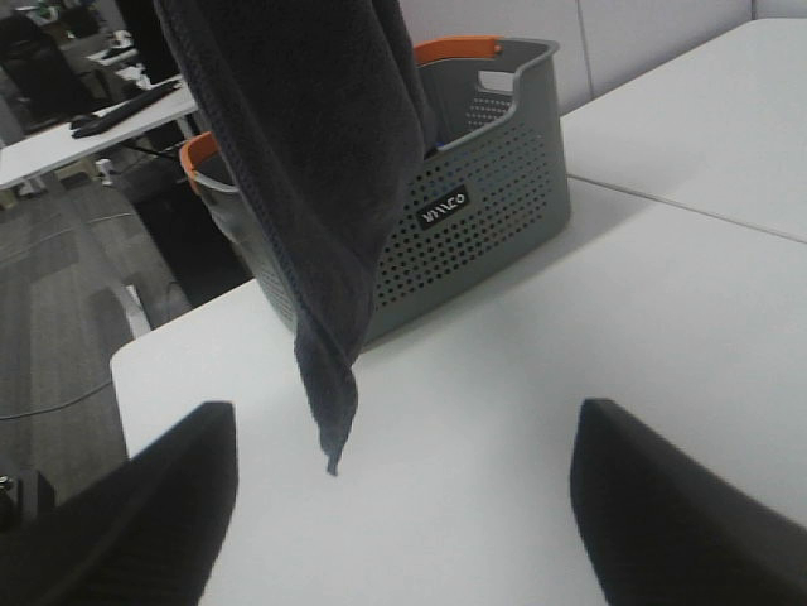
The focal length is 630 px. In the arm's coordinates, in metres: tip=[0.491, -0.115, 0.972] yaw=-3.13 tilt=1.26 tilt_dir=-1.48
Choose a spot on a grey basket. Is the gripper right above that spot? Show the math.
Grey basket: at (488, 198)
Spot straight below the gripper: below the image
Gap right in the image ≈ 0.034 m
Gap up in the image ≈ 0.358 m
Image right, in the arm's axes = (cos(yaw), sin(yaw)) = (cos(-3.13), sin(-3.13)) = (-1.000, -0.012)
Image up, in the arm's axes = (-sin(yaw), cos(yaw)) = (0.012, -1.000)
Move = gap right × image right + gap up × image up = 0.034 × (-1.000, -0.012) + 0.358 × (0.012, -1.000) = (-0.030, -0.358) m
New position = tip + move = (0.491, -0.115) + (-0.030, -0.358) = (0.461, -0.473) m
Length of the move = √((-0.030)² + (-0.358)²) = 0.359 m
Lined up (within 0.02 m)? 0.359 ≥ 0.02, so no
